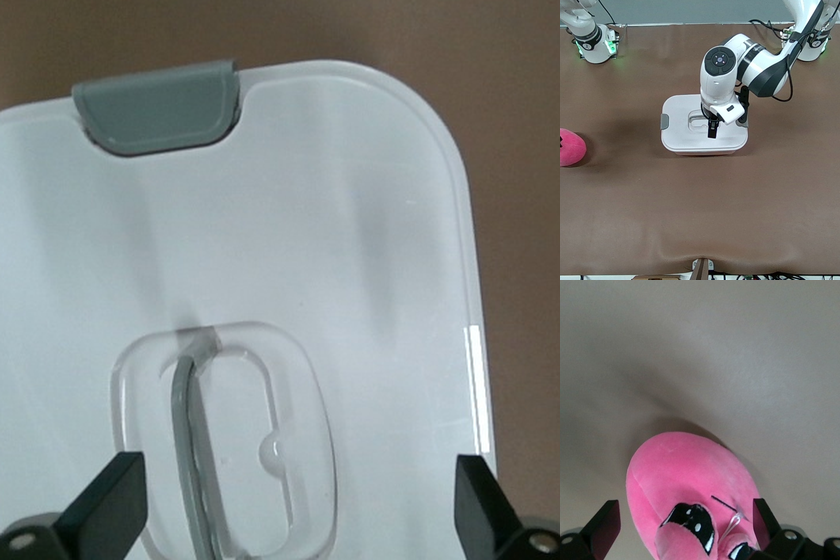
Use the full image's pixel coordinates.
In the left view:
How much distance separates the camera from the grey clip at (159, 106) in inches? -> Close to 8.3 in.
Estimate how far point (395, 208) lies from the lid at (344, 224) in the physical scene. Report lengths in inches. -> About 0.8 in, straight-line.
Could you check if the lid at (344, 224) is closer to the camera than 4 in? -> nope
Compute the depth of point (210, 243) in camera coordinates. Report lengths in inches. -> 8.7 in or so.
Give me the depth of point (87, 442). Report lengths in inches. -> 9.9 in, roughly.
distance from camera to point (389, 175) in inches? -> It's roughly 8.1 in from the lens.
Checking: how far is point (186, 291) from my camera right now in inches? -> Its depth is about 9.0 in.
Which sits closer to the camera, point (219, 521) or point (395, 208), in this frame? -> Point (395, 208) is closest.
